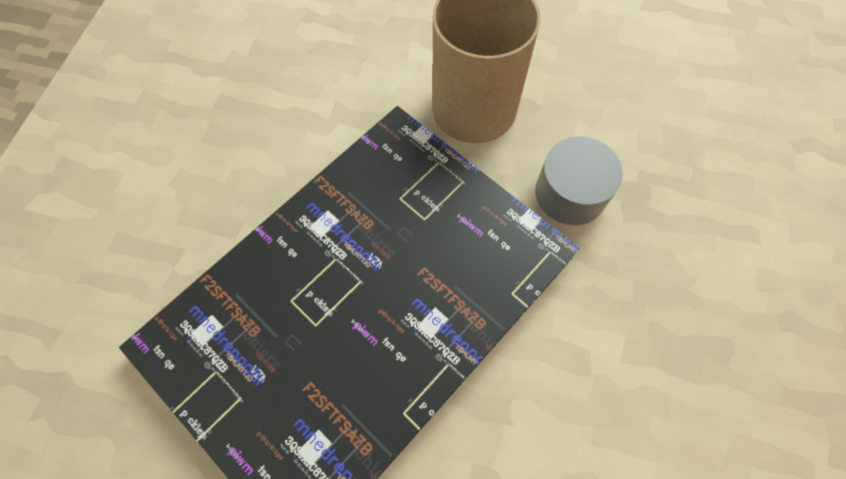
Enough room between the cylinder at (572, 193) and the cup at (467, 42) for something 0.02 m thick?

Yes.

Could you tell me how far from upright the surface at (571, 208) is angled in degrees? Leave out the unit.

0

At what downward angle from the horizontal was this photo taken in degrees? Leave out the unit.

67

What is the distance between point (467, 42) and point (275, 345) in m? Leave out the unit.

0.24

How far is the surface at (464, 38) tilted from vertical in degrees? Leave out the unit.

0

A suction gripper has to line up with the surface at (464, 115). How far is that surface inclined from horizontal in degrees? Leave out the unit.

90

